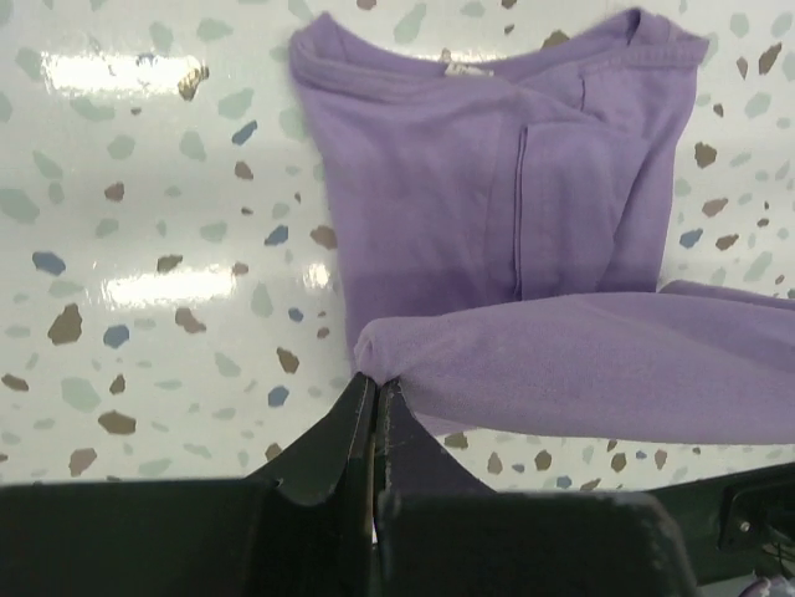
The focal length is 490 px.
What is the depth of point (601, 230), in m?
0.309
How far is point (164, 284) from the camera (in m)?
0.273
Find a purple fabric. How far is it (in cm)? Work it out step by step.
Position in the image: (512, 185)
Edge pixels: (326, 181), (688, 116)
Apparent span = √((688 − 326)² + (181 − 116)²) = 368 px
Physical span ≈ 22.4 cm
Depth = focal length × physical span ÷ apparent span = 490 × 22.4 ÷ 368 = 29.8 cm
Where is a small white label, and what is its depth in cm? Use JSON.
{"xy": [456, 69], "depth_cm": 27.1}
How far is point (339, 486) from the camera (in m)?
0.067
